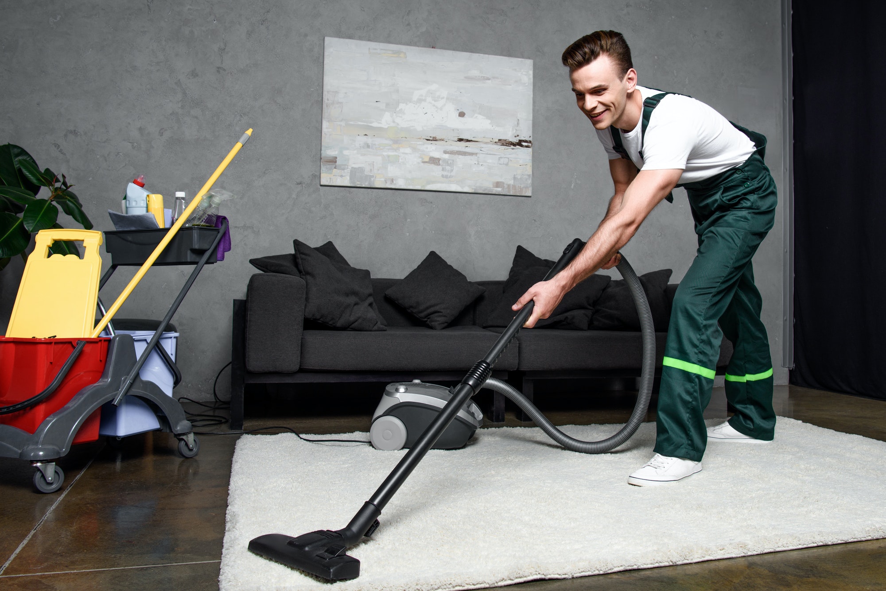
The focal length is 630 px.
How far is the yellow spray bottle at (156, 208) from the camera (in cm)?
200.0
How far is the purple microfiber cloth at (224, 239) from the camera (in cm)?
207.2
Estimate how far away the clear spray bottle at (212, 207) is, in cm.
205.7
